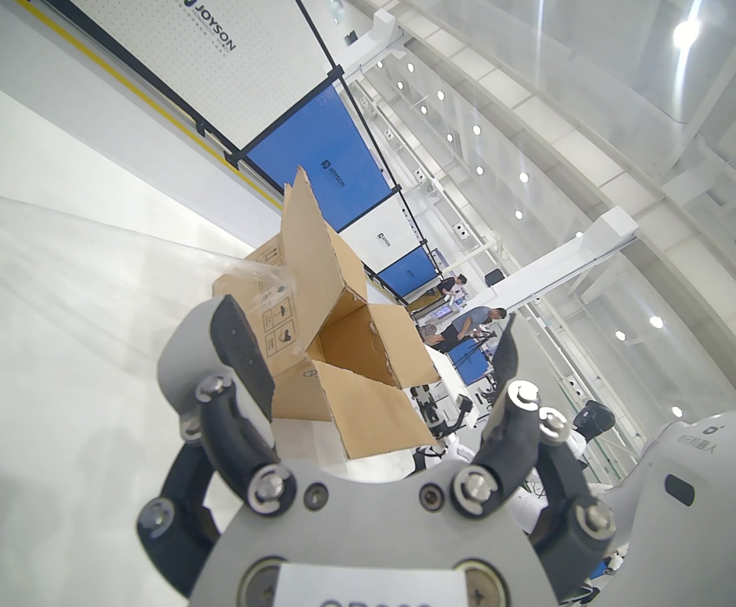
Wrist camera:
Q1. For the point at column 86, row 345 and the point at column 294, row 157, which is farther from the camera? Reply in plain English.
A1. The point at column 294, row 157 is more distant.

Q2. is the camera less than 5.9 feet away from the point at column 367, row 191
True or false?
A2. False

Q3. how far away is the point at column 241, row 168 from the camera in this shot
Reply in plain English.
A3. It's about 7.9 feet away.

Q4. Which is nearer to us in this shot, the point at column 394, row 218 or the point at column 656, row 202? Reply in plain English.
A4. The closer one is the point at column 394, row 218.

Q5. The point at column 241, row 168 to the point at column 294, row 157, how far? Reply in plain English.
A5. The distance is about 1.6 feet.

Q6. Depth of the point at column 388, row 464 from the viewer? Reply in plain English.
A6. 2.2 feet.

